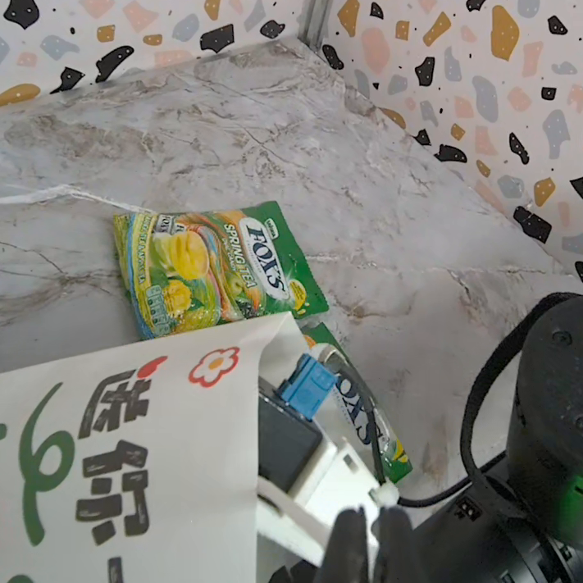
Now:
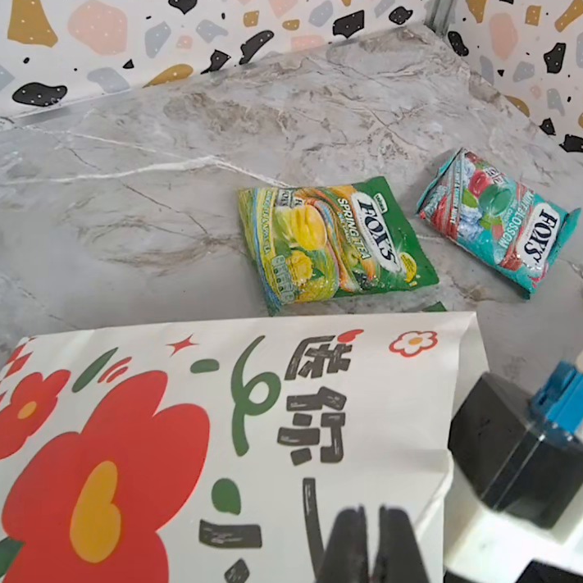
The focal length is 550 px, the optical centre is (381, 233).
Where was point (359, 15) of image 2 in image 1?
[228, 29]
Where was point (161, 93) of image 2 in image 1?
[1, 116]
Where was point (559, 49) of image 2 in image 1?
[429, 63]
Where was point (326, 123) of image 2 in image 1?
[196, 143]
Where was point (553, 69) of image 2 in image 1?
[425, 82]
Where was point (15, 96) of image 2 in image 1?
out of view
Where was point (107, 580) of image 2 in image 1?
out of view
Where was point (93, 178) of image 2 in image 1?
out of view
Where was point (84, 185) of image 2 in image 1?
out of view
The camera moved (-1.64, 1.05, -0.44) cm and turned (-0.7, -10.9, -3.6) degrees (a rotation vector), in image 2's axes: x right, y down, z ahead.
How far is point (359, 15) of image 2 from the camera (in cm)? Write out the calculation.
In image 1: (228, 29)
Lens distortion: small, but non-square pixels can throw off triangulation
Depth by eye ≈ 78.0 cm
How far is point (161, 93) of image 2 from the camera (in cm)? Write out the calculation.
In image 1: (1, 116)
Lens distortion: small, but non-square pixels can throw off triangulation
Depth by eye ≈ 60.8 cm
